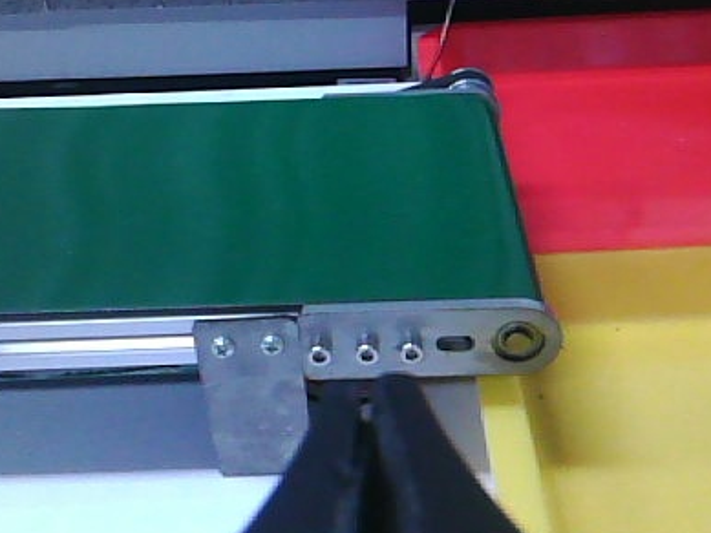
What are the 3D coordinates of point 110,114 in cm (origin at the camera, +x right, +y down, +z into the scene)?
(-11.1, -6.9, 40.6)

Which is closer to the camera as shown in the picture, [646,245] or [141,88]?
[646,245]

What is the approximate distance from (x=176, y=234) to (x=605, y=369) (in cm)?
17.3

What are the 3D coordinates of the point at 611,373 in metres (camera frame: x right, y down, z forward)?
(0.099, 0.041, 0.350)

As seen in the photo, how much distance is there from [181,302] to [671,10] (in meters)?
0.41

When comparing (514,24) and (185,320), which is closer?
(185,320)

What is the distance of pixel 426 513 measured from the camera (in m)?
0.08

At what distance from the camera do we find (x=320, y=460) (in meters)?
0.09

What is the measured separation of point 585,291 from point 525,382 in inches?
2.97

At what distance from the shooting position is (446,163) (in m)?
0.36

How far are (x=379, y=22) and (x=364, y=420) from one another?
504mm

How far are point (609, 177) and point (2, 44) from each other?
0.40m

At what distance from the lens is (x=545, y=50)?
22.45 inches

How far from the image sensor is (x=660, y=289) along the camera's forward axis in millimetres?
368

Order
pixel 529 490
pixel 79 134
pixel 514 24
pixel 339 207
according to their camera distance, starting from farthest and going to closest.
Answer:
pixel 514 24 → pixel 79 134 → pixel 339 207 → pixel 529 490

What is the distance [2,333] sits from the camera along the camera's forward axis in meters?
0.30

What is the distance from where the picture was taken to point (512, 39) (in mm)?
567

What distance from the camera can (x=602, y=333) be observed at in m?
0.37

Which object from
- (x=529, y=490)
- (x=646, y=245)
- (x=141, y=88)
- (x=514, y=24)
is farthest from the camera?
(x=141, y=88)

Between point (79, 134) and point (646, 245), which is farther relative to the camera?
point (79, 134)

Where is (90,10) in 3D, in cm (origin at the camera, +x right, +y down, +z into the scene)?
(-16.7, -16.2, 56.1)

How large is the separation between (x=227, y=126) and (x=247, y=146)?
2.1cm

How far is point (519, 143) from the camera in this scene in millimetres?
504
